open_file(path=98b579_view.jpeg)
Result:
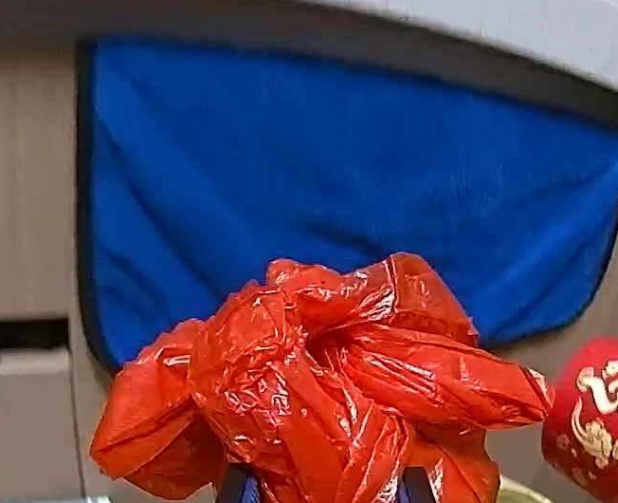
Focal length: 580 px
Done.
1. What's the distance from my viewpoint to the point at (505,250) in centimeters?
Its depth is about 35.1 cm.
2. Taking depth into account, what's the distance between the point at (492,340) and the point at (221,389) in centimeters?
roughly 30.8 cm
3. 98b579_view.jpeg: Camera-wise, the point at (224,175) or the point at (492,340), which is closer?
The point at (224,175).
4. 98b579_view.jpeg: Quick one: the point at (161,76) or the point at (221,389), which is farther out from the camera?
The more distant is the point at (161,76).
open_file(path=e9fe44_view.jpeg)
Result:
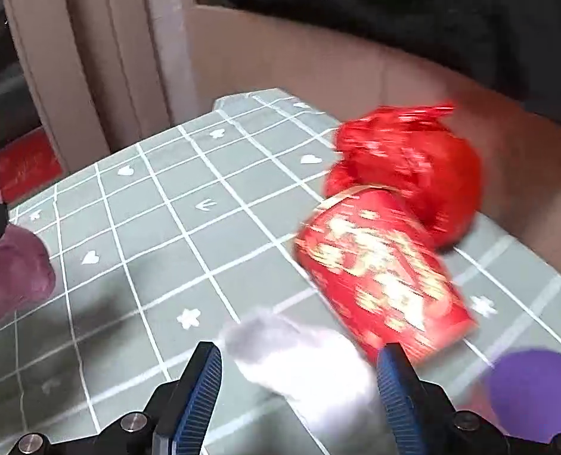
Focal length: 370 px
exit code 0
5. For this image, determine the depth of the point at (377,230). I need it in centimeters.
16.2 cm or so.
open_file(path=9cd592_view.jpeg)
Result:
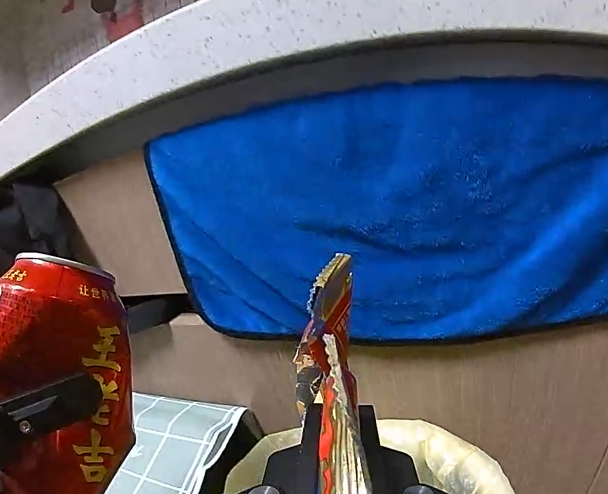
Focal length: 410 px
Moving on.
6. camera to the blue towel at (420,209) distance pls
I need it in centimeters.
The camera is 23.5 cm from the blue towel at (420,209).
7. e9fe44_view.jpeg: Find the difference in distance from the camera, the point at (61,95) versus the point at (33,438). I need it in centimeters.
by 52.7 cm
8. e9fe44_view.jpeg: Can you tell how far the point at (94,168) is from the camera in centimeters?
The depth is 34.2 cm.
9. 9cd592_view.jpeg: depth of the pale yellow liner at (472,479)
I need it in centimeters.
The camera is 23.2 cm from the pale yellow liner at (472,479).
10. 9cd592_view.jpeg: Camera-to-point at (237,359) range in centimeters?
Depth: 34.6 cm.
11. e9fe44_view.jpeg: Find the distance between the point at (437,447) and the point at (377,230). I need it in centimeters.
About 10.9 cm, straight-line.
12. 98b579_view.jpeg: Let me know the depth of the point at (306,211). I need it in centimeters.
About 28.6 cm.
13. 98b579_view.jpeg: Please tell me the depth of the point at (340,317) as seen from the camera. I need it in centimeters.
11.8 cm.
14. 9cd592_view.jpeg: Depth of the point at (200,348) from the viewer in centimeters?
I'd estimate 35.8 cm.
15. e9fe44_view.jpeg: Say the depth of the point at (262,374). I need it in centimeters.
17.1 cm, roughly.
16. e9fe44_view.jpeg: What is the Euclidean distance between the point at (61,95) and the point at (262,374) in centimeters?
About 67.8 cm.
